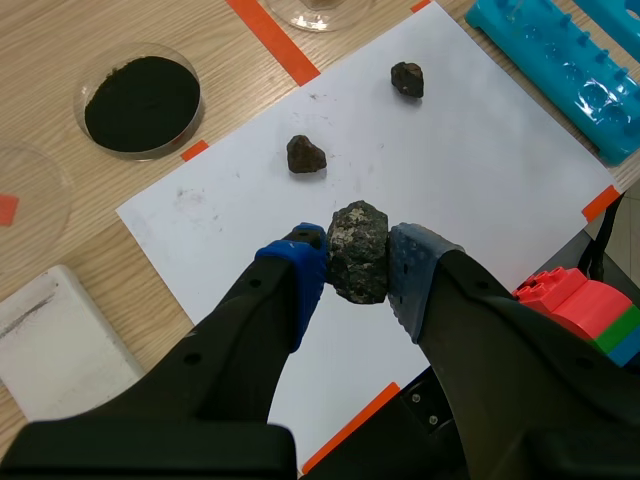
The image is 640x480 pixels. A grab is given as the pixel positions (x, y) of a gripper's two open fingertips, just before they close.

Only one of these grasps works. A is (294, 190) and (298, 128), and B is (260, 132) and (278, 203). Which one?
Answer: A

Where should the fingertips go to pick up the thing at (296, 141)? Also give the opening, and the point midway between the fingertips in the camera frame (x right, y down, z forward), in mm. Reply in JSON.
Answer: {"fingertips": [[305, 130], [307, 187]], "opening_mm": 44, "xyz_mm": [-12, -62, 276]}

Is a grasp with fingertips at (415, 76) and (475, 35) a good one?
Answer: No

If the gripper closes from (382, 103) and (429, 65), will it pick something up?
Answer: Yes

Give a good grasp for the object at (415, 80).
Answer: [[389, 100], [424, 70]]

